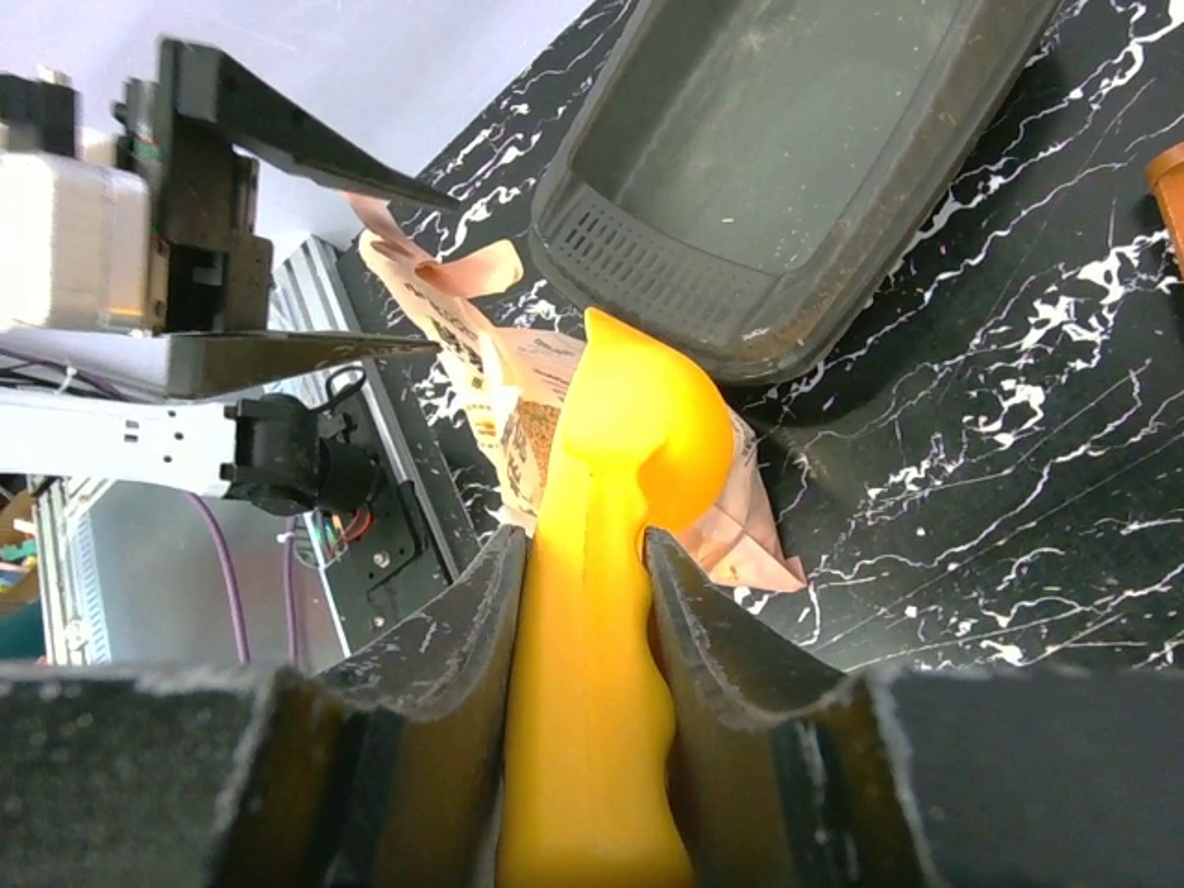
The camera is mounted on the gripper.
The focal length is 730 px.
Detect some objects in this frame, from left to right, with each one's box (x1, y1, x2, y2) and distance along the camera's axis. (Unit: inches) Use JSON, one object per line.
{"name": "orange plastic object", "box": [498, 309, 733, 886], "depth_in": 6.8}
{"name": "gray plastic tray", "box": [529, 0, 1058, 383], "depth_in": 21.5}

